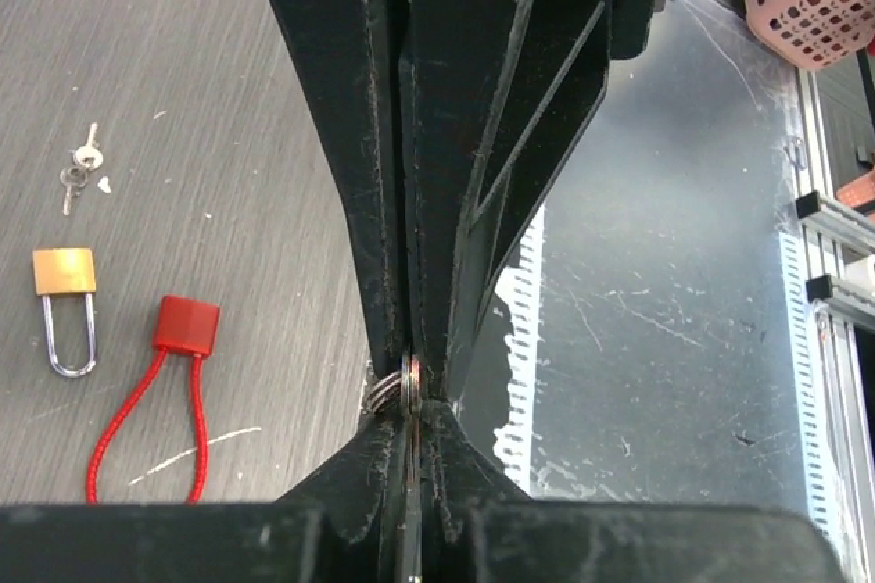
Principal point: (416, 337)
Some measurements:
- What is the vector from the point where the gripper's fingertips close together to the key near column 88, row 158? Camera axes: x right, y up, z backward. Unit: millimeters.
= (-200, 127, -217)
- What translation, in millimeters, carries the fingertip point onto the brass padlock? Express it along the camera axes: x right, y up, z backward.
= (-195, 58, -184)
